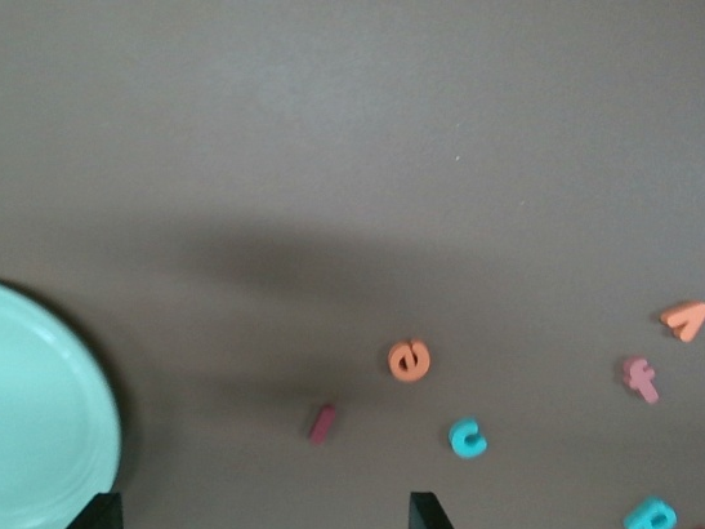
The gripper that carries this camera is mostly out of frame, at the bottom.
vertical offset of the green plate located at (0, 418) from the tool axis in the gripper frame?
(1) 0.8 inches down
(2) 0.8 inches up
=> (1) 0.8 inches down
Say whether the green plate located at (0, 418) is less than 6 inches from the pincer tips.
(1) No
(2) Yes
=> (1) No
